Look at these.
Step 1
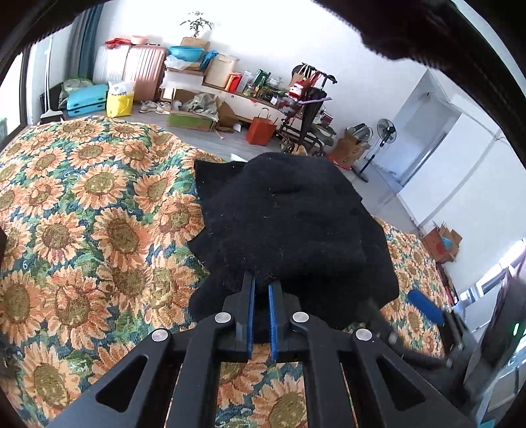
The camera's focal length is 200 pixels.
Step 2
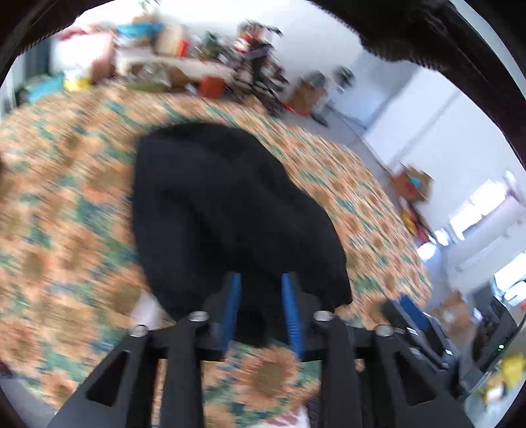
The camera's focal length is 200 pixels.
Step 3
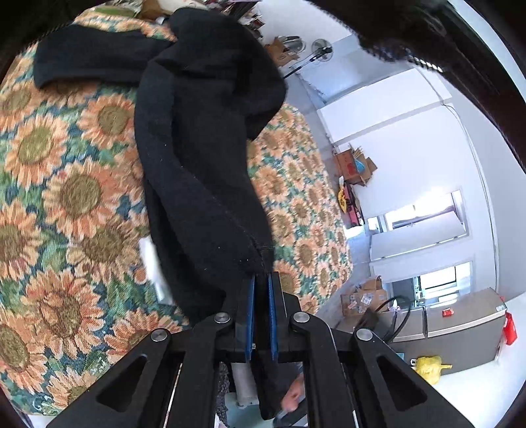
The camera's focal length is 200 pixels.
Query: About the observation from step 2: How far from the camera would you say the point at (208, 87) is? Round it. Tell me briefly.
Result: Maybe 170 centimetres.
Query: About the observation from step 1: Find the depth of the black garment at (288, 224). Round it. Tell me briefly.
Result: 15 centimetres or so.
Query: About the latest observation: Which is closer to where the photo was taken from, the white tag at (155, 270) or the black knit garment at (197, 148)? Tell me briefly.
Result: The white tag, it seems.
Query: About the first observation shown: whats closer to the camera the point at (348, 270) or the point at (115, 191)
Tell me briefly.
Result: the point at (348, 270)
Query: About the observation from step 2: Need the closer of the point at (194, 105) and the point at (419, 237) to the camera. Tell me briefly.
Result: The point at (194, 105), it seems.
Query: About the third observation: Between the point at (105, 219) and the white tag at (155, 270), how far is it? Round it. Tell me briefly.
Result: Approximately 7 centimetres.
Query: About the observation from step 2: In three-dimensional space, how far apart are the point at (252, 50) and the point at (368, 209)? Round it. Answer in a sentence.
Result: It's about 188 centimetres.
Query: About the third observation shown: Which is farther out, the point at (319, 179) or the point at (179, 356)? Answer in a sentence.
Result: The point at (319, 179) is further.
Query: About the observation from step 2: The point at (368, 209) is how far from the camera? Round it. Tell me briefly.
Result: About 47 centimetres from the camera.
